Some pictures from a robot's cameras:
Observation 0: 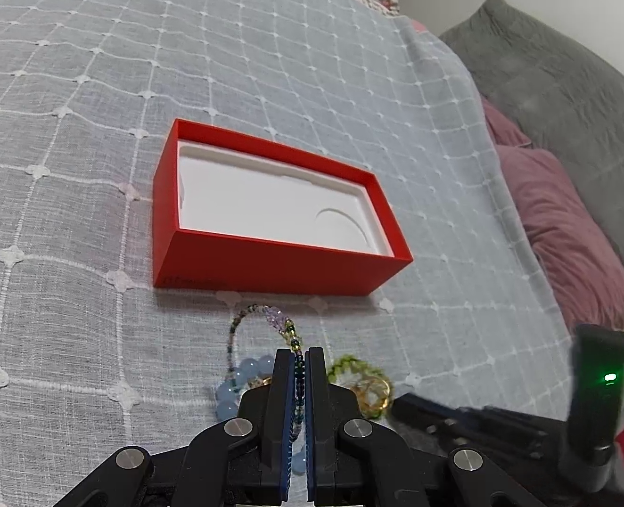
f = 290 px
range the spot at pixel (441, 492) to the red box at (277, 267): 17 centimetres
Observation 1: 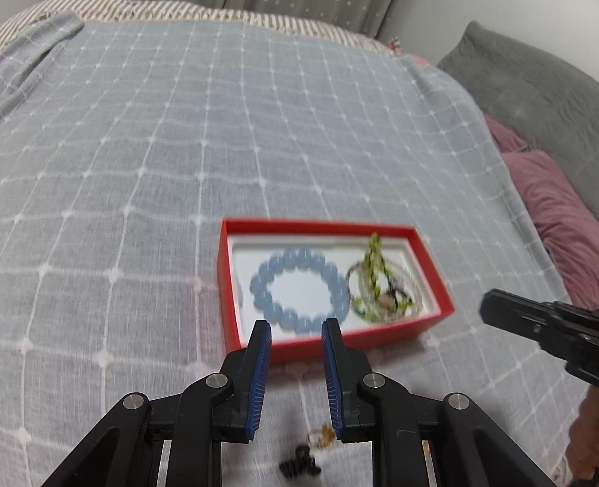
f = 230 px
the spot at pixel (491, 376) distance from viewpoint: 23 centimetres
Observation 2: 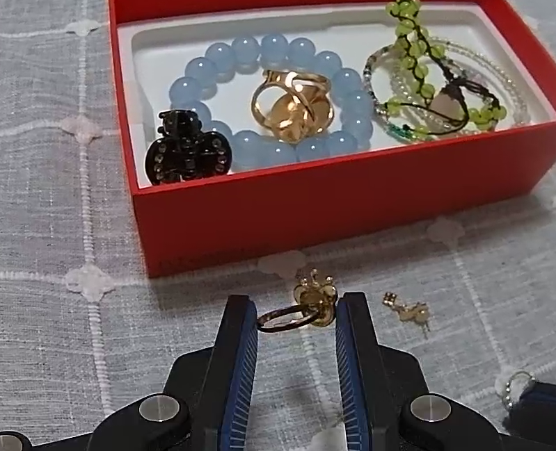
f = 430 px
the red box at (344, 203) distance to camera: 18 centimetres
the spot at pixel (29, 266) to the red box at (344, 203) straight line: 12 centimetres
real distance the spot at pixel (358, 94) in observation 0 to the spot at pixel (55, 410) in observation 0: 69 centimetres
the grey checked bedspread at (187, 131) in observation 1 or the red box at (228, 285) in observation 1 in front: the red box
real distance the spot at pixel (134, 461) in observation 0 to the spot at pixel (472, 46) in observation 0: 171 centimetres
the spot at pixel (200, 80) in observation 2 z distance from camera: 18 centimetres
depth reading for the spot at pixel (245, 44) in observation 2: 19 centimetres
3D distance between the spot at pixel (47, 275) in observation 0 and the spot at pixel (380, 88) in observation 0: 72 centimetres
